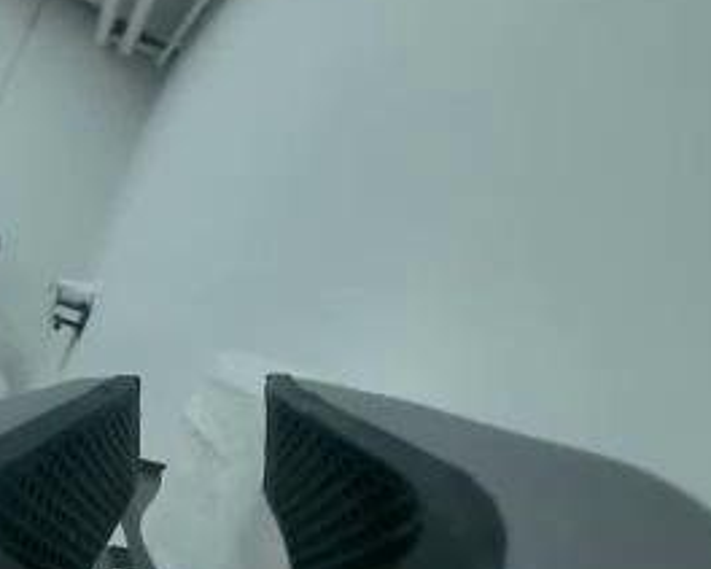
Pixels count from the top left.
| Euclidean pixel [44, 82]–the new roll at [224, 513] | 98.1 inches |
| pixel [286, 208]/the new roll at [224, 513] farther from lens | pixel [286, 208] |
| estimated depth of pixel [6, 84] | 57.9 inches |
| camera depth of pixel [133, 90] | 77.6 inches |
